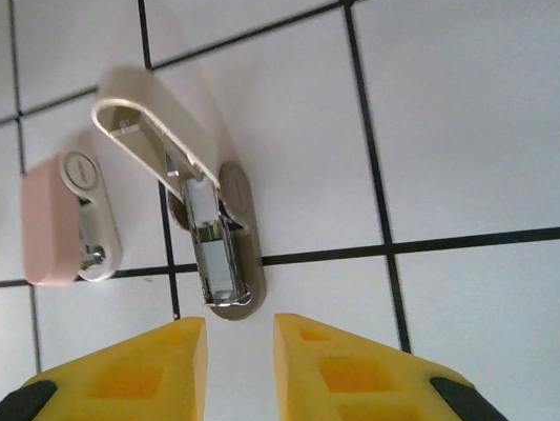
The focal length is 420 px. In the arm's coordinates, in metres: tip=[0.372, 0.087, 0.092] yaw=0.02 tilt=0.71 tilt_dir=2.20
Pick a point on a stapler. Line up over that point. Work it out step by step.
Stapler: at (199, 211)
Where the gripper would land: (328, 286)
Gap right in the picture ≈ -0.047 m
Gap up in the picture ≈ 0.031 m
Picture right, in the arm's axes = (cos(yaw), sin(yaw)) = (cos(0.02), sin(0.02)) = (1.000, 0.020)
Picture up, in the arm's axes = (-sin(yaw), cos(yaw)) = (-0.020, 1.000)
Move = gap right × picture right + gap up × picture up = -0.047 × (1.000, 0.020) + 0.031 × (-0.020, 1.000) = (-0.048, 0.030) m
Target = tip + move = (0.372, 0.087) + (-0.048, 0.030) = (0.324, 0.117) m
Distance to move = √((-0.048)² + 0.030²) = 0.057 m
Already lined up (within 0.02 m)? 0.057 ≥ 0.02, so no
